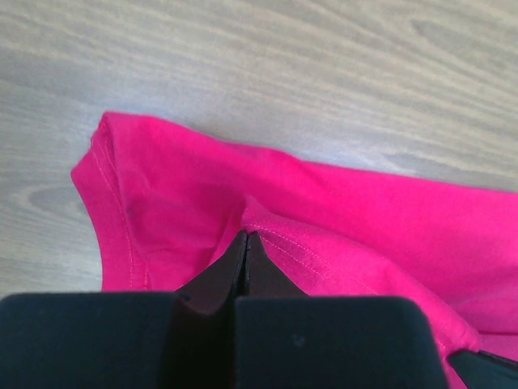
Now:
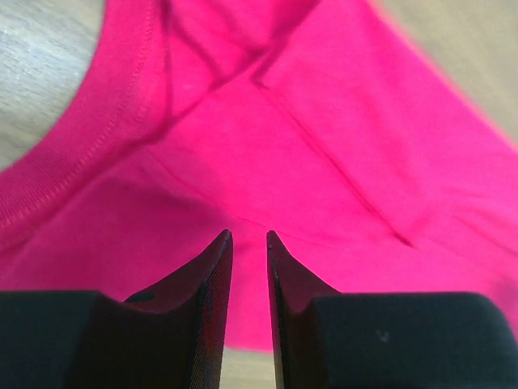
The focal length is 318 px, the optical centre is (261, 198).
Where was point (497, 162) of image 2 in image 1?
out of view
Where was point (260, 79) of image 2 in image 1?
hidden
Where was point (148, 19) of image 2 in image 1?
[132, 254]
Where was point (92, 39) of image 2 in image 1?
[101, 279]
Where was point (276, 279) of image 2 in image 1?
on the gripper
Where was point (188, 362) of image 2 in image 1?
on the gripper
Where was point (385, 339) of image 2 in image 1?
on the gripper
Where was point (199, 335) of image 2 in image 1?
on the gripper
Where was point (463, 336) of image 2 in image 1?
on the gripper
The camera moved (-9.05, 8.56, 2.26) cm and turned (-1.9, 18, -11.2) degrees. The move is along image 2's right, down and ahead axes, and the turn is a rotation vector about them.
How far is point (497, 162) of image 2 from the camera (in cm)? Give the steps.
Match in image 1: out of view, so can't triangulate
Depth: about 29.4 cm
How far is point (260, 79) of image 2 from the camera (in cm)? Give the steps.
Match in image 1: hidden, so can't triangulate
Depth: about 16.0 cm
